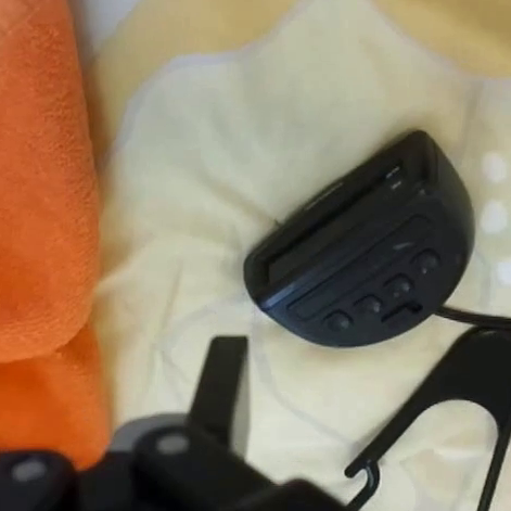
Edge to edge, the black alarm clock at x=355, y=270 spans ten centimetres.
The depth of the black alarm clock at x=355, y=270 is thirty-two centimetres.
